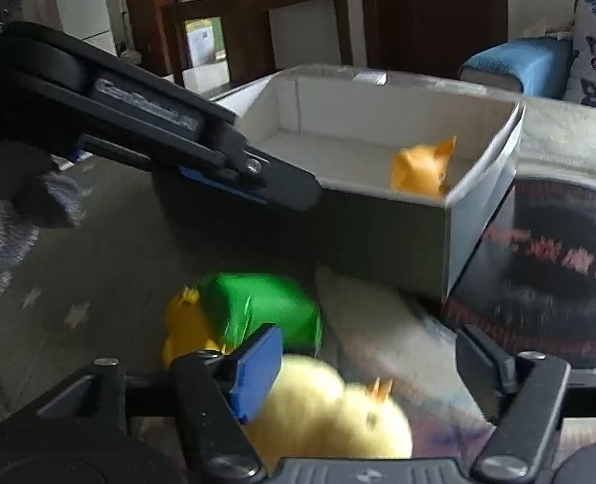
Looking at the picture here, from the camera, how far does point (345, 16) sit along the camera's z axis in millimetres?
2404

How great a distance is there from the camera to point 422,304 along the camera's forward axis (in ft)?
0.915

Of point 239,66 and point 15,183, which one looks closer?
point 15,183

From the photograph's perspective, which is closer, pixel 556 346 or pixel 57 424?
pixel 57 424

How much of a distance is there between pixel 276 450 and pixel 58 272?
29.2 centimetres

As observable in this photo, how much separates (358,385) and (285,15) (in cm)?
290.0

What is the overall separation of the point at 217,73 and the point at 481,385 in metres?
3.979

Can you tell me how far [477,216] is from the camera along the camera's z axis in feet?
0.918

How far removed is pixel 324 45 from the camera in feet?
8.639

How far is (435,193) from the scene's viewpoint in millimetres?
289

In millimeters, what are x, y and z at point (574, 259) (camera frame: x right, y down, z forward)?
(195, 14, 285)

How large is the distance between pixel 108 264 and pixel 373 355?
0.780 feet

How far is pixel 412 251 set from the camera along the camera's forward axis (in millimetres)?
266

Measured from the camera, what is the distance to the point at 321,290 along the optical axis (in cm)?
30.2

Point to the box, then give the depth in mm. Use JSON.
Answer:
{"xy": [483, 166], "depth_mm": 266}

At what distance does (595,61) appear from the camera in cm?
125.1

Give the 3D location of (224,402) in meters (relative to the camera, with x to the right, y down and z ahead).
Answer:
(-0.014, 0.029, 0.080)

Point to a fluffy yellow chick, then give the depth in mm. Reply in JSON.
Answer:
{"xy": [335, 415], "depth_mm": 167}

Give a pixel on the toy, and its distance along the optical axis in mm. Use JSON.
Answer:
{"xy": [421, 169], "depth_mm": 307}

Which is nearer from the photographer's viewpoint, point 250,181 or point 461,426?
point 250,181
